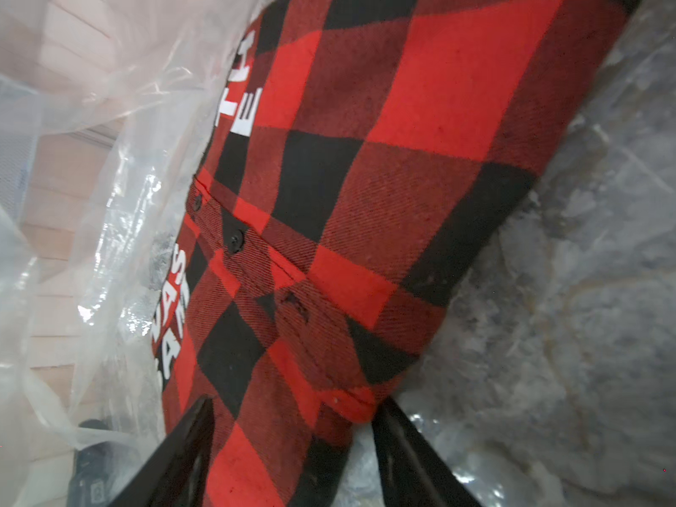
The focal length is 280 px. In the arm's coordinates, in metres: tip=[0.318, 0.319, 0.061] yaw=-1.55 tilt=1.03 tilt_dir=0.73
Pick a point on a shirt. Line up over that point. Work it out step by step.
Shirt: pixel (394, 115)
Spot straight below the gripper: (317, 407)
Error right in the image ≈ 0.039 m
Error up in the image ≈ 0.089 m
Image right, in the arm's axes = (cos(yaw), sin(yaw)) = (cos(-1.55), sin(-1.55)) = (0.021, -1.000)
Image up, in the arm's axes = (-sin(yaw), cos(yaw)) = (1.000, 0.021)
Move = error right × image right + error up × image up = 0.039 × (0.021, -1.000) + 0.089 × (1.000, 0.021) = (0.090, -0.037) m
New position = tip + move = (0.318, 0.319) + (0.090, -0.037) = (0.408, 0.282) m
Distance to move = √(0.090² + (-0.037)²) = 0.097 m
Lined up before the move (within 0.02 m)? 0.097 ≥ 0.02, so no
